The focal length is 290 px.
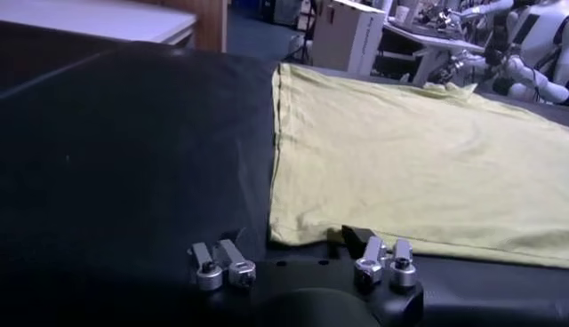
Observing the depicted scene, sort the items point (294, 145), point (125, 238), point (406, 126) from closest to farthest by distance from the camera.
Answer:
point (125, 238)
point (294, 145)
point (406, 126)

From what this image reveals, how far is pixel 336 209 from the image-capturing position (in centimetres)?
26.9

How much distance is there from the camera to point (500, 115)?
56.6 centimetres

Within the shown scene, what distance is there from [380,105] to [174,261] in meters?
0.434

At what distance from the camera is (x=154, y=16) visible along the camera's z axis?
0.962 metres

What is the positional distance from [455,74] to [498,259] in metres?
2.317

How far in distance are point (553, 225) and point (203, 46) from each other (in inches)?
46.73

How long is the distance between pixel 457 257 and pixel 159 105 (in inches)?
15.36

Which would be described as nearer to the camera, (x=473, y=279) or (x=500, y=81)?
(x=473, y=279)

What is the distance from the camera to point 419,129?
45.4 cm

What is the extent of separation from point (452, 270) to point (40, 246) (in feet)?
0.979

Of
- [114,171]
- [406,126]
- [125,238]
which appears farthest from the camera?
[406,126]

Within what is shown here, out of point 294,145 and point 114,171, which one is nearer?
point 114,171

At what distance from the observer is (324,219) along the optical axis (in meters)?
0.257

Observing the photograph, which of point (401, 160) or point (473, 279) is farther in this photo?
point (401, 160)

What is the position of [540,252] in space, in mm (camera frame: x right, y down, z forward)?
(230, 79, 260)

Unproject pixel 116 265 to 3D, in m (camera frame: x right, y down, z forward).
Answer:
(-0.112, 0.067, 0.193)

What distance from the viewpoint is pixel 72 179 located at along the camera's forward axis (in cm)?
25.2

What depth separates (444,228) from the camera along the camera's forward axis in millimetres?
268

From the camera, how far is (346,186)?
30.2cm

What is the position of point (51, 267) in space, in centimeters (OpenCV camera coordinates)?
(-14.9, 6.6, 18.4)

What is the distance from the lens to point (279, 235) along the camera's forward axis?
0.234m

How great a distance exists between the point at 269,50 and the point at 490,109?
3.796m
